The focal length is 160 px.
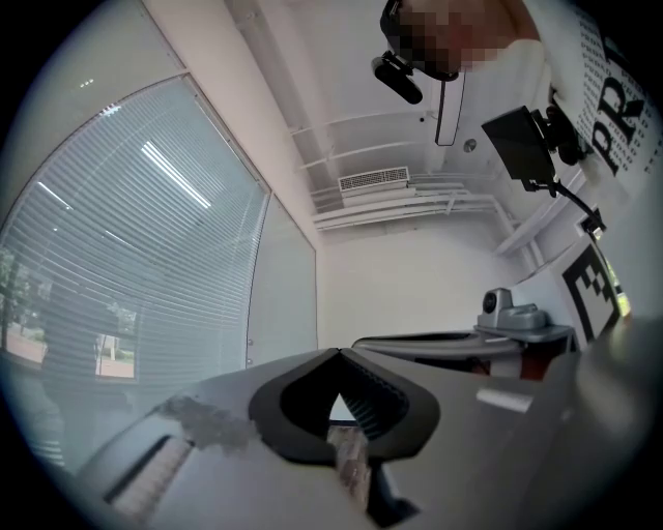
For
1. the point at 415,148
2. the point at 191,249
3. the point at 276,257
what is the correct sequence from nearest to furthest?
1. the point at 191,249
2. the point at 276,257
3. the point at 415,148

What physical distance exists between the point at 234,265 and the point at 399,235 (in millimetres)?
2356

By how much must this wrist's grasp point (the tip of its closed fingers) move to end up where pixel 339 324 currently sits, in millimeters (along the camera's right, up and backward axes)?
(83, -751, -1933)

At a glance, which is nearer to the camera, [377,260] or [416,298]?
[416,298]

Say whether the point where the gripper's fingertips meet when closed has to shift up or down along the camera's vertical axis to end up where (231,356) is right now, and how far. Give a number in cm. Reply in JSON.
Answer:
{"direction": "down", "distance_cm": 41.3}

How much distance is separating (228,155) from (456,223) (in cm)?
319.3

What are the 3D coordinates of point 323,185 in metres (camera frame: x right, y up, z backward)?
(-0.148, 1.346, -2.459)

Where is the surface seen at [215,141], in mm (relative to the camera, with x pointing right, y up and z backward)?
(-702, 751, -660)

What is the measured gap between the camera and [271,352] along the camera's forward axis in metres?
0.964

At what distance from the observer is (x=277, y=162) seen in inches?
55.28

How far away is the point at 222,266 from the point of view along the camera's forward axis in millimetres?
716

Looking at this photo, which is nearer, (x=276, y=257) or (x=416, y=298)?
(x=276, y=257)

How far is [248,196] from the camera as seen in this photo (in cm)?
98.2

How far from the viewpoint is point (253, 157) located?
101.5cm

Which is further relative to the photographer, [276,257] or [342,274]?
[342,274]

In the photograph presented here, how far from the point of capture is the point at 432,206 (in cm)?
203.8

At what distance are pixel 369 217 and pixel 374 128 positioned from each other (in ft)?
4.111

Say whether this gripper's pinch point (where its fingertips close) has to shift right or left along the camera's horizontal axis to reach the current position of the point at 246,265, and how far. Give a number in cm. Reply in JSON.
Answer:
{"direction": "left", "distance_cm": 54.3}

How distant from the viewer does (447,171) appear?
2.009 meters

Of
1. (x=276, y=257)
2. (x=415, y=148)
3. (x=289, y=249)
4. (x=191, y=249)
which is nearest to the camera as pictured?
(x=191, y=249)

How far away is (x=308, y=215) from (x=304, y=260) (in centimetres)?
72.5

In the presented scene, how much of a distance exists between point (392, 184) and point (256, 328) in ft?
7.315

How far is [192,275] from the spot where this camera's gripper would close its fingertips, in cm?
74.4

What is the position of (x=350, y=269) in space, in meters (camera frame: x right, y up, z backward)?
(0.276, -0.064, -2.359)

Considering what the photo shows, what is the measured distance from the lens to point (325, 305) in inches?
86.58

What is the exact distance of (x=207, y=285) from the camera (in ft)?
2.011

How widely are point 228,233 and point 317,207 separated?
1990 mm
